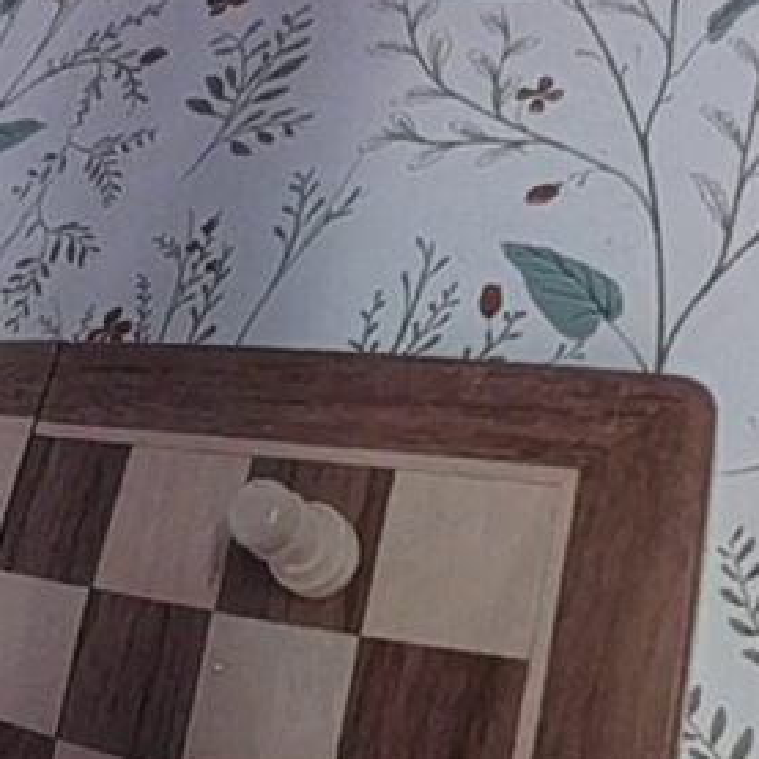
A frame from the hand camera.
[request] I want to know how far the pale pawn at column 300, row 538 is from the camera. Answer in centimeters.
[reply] 14.6 centimeters
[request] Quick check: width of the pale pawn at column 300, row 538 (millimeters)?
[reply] 13 millimeters
